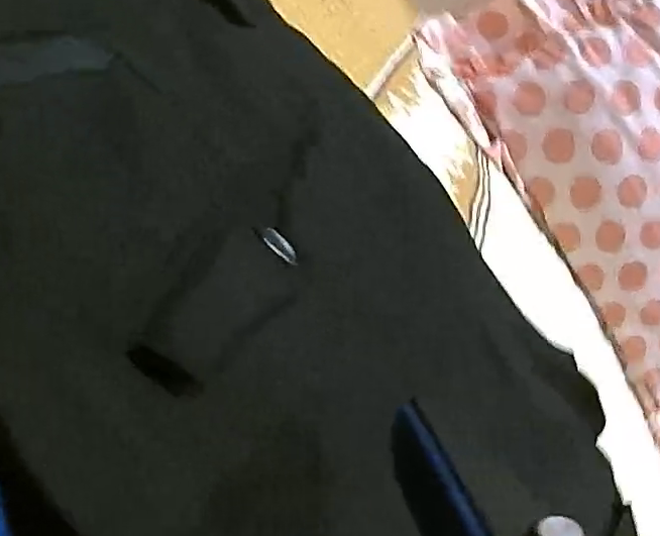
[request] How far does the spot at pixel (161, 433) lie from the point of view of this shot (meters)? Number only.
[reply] 0.110
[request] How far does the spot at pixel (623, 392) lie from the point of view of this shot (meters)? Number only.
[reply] 0.515
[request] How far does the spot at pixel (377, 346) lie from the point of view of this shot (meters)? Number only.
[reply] 0.184
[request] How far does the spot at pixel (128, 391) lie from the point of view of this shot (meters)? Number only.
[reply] 0.108
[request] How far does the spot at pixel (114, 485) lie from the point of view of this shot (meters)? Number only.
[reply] 0.097
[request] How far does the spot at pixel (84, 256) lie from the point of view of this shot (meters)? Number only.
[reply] 0.110
